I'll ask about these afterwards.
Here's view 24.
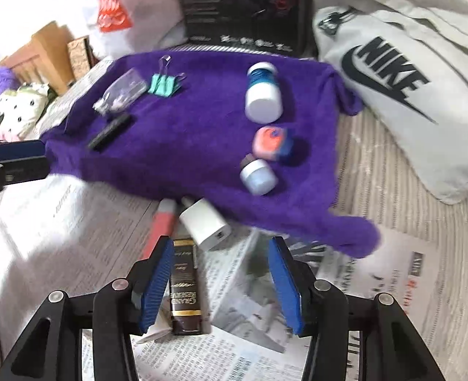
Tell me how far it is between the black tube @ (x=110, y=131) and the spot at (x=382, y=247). about 31.0 centimetres
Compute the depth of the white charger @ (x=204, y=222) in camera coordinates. about 15.9 centimetres
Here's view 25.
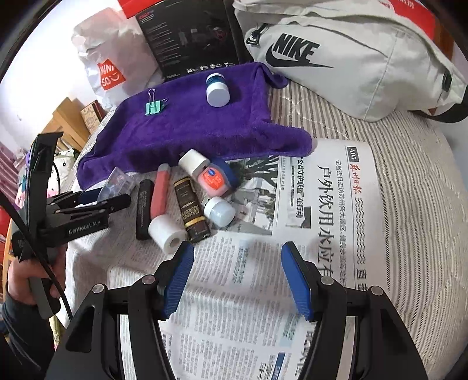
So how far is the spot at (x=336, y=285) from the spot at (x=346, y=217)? about 10.3 centimetres
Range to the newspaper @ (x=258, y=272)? about 14.6 centimetres
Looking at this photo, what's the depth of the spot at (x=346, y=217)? about 15.0 centimetres
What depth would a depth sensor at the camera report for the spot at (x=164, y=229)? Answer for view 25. about 15.7 centimetres
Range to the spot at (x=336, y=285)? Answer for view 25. about 6.8 centimetres
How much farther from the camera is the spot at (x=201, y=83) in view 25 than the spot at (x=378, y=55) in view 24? 12.5 centimetres
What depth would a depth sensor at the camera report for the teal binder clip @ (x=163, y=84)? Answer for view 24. about 26.7 centimetres
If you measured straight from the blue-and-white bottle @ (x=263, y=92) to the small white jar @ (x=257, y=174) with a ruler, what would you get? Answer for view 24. about 8.9 centimetres
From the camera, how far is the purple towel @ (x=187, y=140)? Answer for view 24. about 22.9 centimetres
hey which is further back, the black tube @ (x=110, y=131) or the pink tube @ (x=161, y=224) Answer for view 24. the black tube
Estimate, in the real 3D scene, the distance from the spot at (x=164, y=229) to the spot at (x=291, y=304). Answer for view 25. about 12.8 centimetres
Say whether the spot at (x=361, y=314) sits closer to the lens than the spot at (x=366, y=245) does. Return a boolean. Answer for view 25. true
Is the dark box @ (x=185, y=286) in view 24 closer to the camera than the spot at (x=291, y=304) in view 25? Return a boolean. false
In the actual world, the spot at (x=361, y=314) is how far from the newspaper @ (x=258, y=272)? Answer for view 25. about 9.9 centimetres
